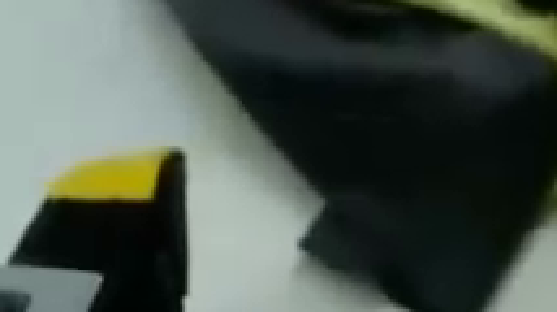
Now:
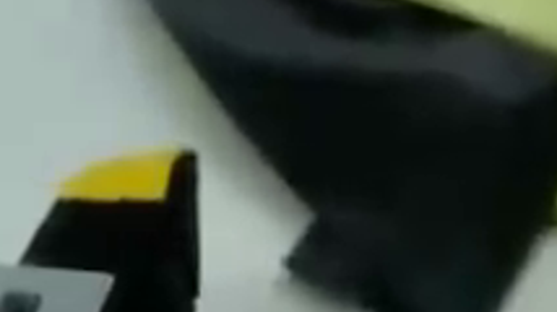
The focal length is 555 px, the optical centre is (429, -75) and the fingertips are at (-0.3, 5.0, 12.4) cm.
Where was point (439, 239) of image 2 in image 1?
[444, 224]
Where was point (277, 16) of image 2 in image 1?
[289, 23]
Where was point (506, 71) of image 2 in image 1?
[503, 67]
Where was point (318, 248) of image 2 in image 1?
[330, 231]
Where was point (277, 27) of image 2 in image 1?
[289, 32]
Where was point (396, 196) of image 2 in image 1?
[404, 185]
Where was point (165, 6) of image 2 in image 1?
[183, 15]
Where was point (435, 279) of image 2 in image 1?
[440, 260]
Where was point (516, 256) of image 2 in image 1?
[516, 236]
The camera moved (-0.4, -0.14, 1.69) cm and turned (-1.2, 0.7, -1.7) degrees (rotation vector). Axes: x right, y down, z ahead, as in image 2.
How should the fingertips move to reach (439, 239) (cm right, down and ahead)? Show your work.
Same point in image 1: (444, 224)
Lens distortion: too large to triangulate
Estimated depth ≈ 15.7 cm
Right of the camera ≈ 0.3 cm
Down from the camera ≈ 10.1 cm
Offset = (right, down, depth) − fingertips = (0.3, 10.1, 15.7) − (-0.3, 5.0, 12.4) = (0.6, 5.1, 3.3) cm
Would the fingertips close on that exact spot? no
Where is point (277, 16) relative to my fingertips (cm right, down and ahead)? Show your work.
Same point in image 1: (289, 23)
Lens distortion: small
With the camera's turn undone = (289, 23) rotated by (1.2, -0.7, 1.7) degrees = (280, 7)
Disparity in y = 7 − 16 = -9 px, too small to triangulate
Estimated depth ≈ 19.9 cm
Right of the camera ≈ -5.7 cm
Down from the camera ≈ 3.4 cm
Offset = (right, down, depth) − fingertips = (-5.7, 3.4, 19.9) − (-0.3, 5.0, 12.4) = (-5.4, -1.6, 7.5) cm
Would the fingertips close on that exact spot? no
